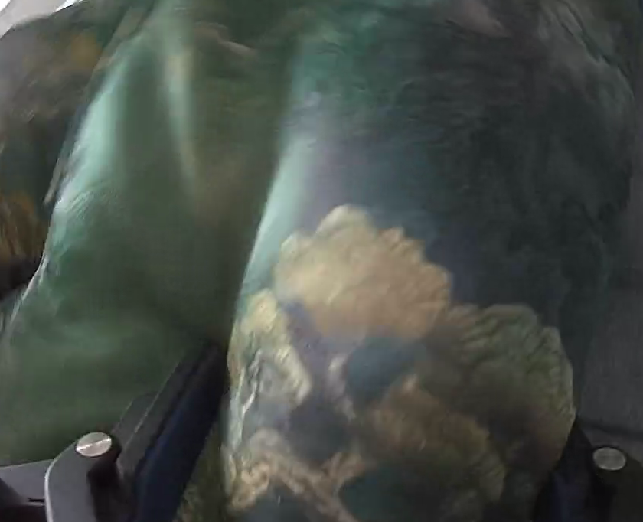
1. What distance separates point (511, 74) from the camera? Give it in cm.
The depth is 8.8 centimeters.
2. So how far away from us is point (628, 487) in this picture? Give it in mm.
Roughly 60 millimeters.
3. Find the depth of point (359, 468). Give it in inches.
Close to 2.8 inches.
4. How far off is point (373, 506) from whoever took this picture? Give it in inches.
Looks like 2.7 inches.
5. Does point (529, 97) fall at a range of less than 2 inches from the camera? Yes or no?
No.
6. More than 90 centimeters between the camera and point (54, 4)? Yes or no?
Yes.
